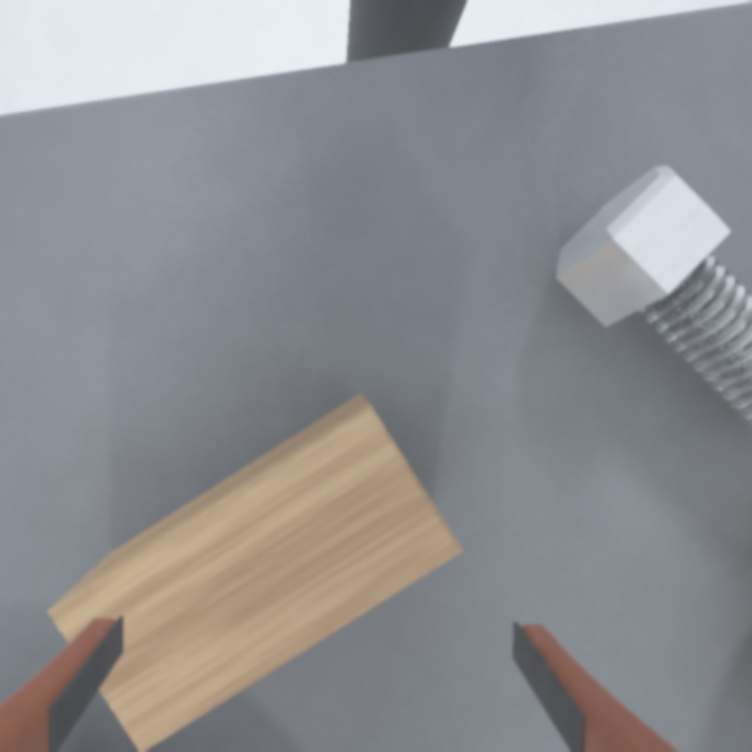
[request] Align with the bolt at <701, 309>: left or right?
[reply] right
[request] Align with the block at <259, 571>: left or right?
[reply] left
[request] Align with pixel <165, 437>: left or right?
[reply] left
